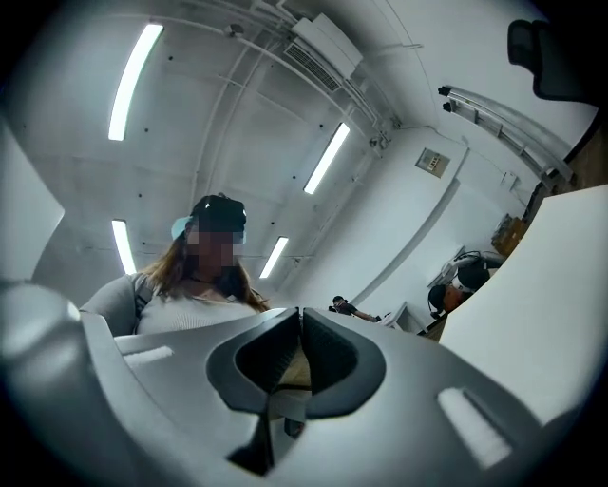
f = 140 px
Operator: Which of the two, point [335, 259] or point [378, 239], is further from the camera?
Robot: My answer is point [335, 259].
Operator: Find the depth of point [244, 144]. Round it.
Robot: Around 1.8 m.
Operator: Can you tell how far point [404, 180] is from the camera? Round it.
Robot: Looks like 2.2 m.
Operator: Along the viewing direction, how far away is point [295, 209]? Round it.
Robot: Estimated at 2.9 m.
Operator: Measure the straight-line distance from point [244, 144] to point [335, 259]. Round it.
Robot: It comes to 2.9 m.
Operator: What's the distance to point [265, 244] from the camera position? Round it.
Robot: About 3.2 m from the camera.
